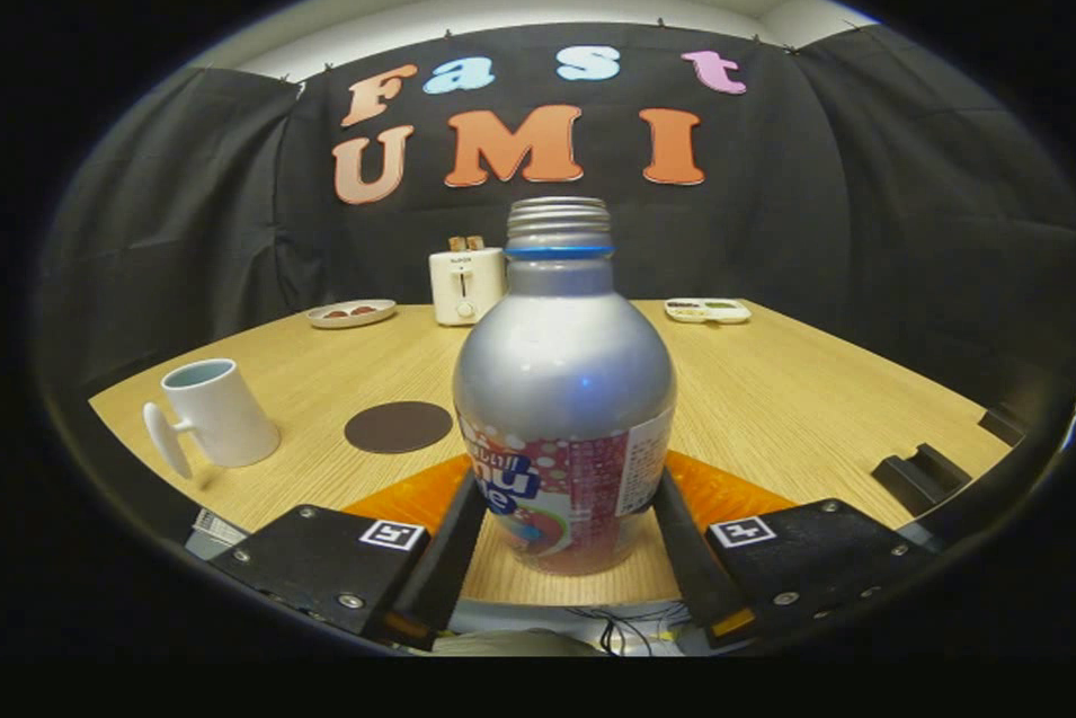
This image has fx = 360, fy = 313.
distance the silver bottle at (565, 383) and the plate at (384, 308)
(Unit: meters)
0.776m.
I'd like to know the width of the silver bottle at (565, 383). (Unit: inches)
2.5in.
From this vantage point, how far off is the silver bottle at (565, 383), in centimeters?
8.8cm.
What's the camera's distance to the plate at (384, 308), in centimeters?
75.6cm.
